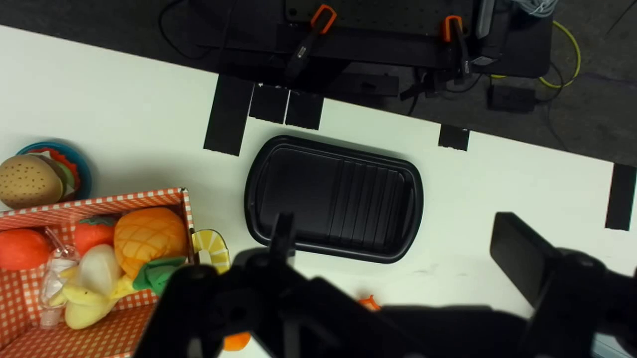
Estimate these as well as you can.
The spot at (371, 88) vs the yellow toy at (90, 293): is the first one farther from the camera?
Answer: Yes
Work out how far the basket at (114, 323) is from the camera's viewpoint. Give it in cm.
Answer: Its depth is about 46.0 centimeters.
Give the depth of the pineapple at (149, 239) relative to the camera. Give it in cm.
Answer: The depth is 40.4 centimeters.
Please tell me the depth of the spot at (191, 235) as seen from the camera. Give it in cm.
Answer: I'd say 40.1 centimeters.
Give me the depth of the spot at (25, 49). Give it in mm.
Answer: Somewhere near 464 millimeters.
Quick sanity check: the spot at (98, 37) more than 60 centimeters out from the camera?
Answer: Yes
